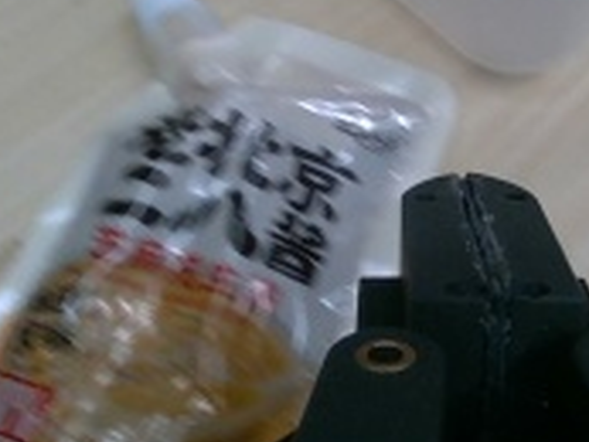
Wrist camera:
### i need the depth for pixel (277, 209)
7.2 inches

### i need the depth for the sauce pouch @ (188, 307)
6.8 inches

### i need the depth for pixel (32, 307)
7.3 inches

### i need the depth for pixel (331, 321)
7.0 inches

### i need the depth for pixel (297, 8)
8.8 inches

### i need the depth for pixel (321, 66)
8.0 inches

